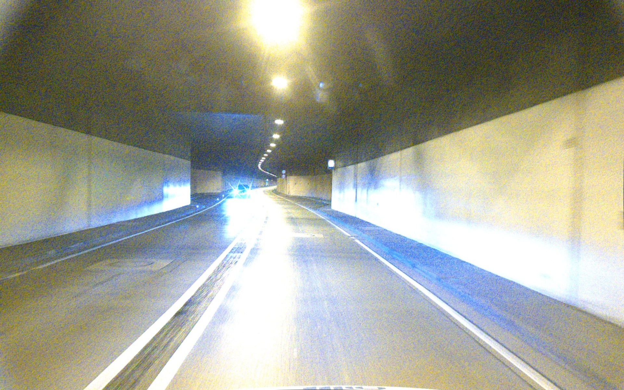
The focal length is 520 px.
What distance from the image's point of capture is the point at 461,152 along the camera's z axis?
1120 cm

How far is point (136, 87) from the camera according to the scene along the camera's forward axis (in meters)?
20.6

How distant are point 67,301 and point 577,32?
747 cm

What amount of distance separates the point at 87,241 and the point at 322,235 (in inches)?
271

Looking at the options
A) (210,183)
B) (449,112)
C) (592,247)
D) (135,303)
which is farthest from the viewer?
(210,183)

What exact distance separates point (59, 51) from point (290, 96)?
941 cm

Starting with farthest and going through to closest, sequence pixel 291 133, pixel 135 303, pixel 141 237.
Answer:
pixel 291 133 > pixel 141 237 > pixel 135 303

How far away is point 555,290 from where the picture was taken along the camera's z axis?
23.7 ft

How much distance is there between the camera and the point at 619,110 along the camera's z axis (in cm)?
593

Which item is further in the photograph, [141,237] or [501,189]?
[141,237]

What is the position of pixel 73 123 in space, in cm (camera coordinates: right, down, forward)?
(-675, -181, 1453)

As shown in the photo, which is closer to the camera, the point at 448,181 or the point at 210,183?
the point at 448,181

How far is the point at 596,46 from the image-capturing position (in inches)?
253

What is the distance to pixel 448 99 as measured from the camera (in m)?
12.2

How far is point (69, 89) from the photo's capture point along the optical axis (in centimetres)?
1415

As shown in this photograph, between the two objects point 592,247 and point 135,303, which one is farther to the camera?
point 135,303

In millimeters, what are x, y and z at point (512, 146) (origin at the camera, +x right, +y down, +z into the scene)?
(3247, -728, 8729)

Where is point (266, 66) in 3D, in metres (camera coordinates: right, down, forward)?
(-1.51, -3.54, 15.58)

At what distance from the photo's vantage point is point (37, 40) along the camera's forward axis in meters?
12.3

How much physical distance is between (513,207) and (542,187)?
103 cm

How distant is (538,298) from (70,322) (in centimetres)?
576

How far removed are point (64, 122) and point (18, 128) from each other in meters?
2.43

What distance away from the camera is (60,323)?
18.8ft
